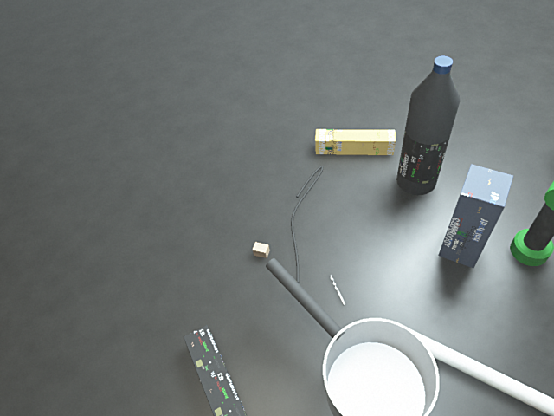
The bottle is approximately 85 mm in width.
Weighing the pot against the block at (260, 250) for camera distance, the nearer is the pot.
